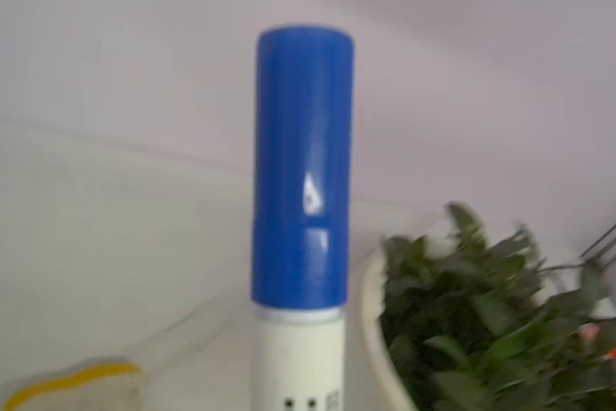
Q: If the image's left-right axis were kept as is, which side of the blue cap near (302, 56) would the potted plant be on: right or left? Format: JSON
A: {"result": "right"}
Q: In a vertically flipped version of this photo, is the potted plant on the right or left? Format: JSON
A: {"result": "right"}
Q: Towing the potted plant and the blue cap near (302, 56) away from the lens together, is the potted plant the trailing one? Format: JSON
A: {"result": "no"}
Q: Working up from the photo's lower edge, would the blue cap near (302, 56) be met sooner than the potted plant? Format: JSON
A: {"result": "no"}
Q: If a sonar at the camera pinged, whose echo would come back first, the potted plant or the blue cap near (302, 56)? Format: JSON
A: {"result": "the blue cap"}
